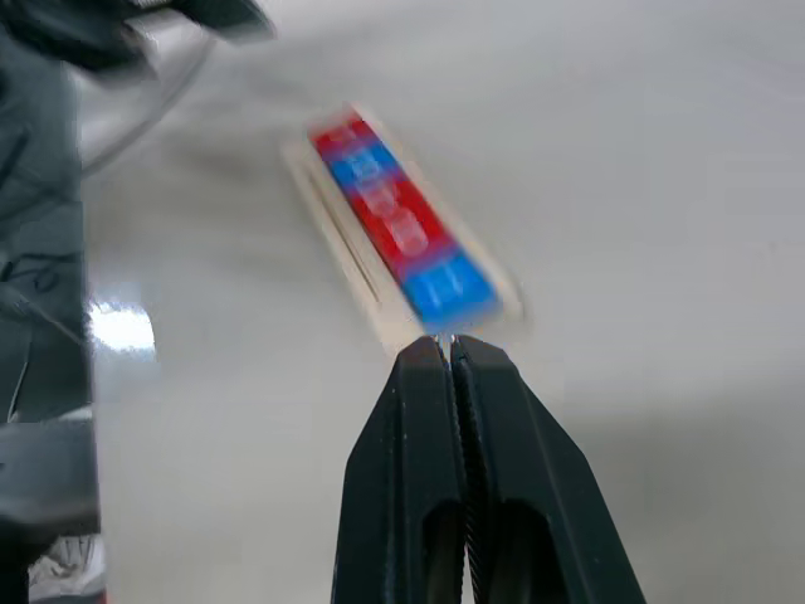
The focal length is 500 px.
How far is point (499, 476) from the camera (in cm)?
6.1
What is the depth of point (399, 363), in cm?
8.1
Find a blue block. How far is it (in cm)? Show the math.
Pixel: (448, 292)
Endpoints: (414, 308), (483, 275)
Size in the image = sqrt((483 - 414)**2 + (308 - 275)**2) = 76 px
Actual size ~ 3.3 cm
Distance = focal length * actual size / size in the image = 500 * 3.3 / 76 = 21.7 cm
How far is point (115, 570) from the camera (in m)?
0.174
